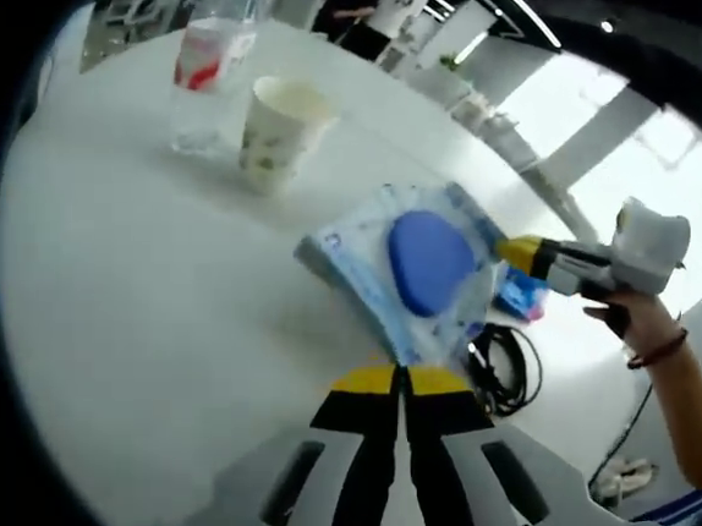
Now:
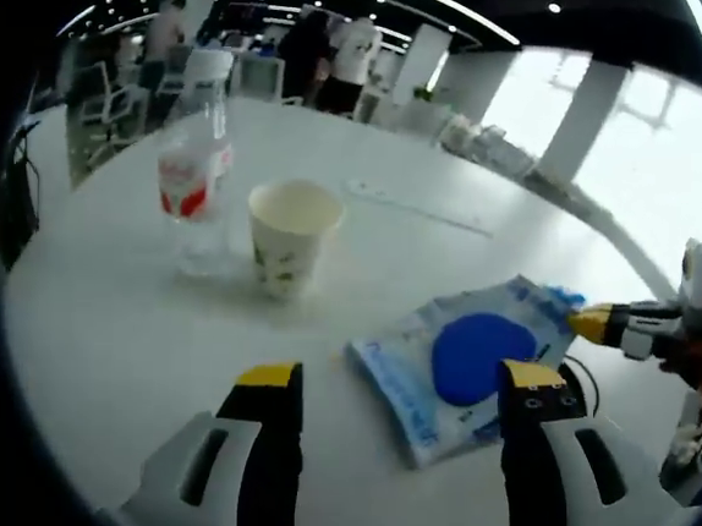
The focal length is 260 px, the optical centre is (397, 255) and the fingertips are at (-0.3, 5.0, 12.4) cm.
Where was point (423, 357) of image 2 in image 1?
[381, 253]
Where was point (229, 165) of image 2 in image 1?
[246, 52]
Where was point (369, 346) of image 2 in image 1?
[331, 239]
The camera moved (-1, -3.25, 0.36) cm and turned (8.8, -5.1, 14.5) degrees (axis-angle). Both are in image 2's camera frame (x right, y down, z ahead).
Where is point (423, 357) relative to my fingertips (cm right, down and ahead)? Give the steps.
Same point in image 1: (381, 253)
Lens distortion: too large to triangulate
Depth by eye ≈ 19.1 cm
Right of the camera ≈ 2.0 cm
Down from the camera ≈ 8.0 cm
Offset = (right, down, depth) - fingertips = (2.0, 8.0, 19.1) - (-0.3, 5.0, 12.4) = (2.3, 3.0, 6.7) cm
Between the fingers? no
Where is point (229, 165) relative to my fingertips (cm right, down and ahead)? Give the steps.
Same point in image 1: (246, 52)
Lens distortion: too large to triangulate
Depth by eye ≈ 15.0 cm
Right of the camera ≈ -12.1 cm
Down from the camera ≈ -6.4 cm
Offset = (right, down, depth) - fingertips = (-12.1, -6.4, 15.0) - (-0.3, 5.0, 12.4) = (-11.8, -11.4, 2.6) cm
Between the fingers? no
